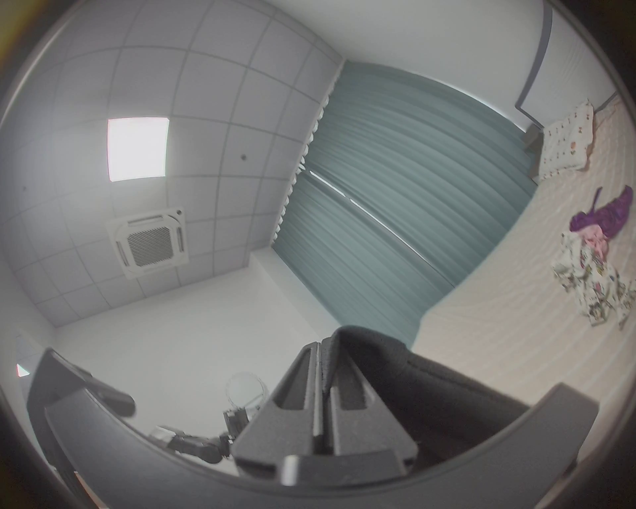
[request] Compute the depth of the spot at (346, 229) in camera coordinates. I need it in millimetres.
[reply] approximately 2210 mm
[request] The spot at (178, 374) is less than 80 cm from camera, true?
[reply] no
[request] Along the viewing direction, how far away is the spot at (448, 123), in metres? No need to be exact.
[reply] approximately 1.14 m
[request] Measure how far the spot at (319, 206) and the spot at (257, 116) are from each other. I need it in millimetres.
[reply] approximately 1403 mm
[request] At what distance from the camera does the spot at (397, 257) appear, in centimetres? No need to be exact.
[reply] approximately 186 cm
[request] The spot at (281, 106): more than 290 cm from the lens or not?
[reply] no
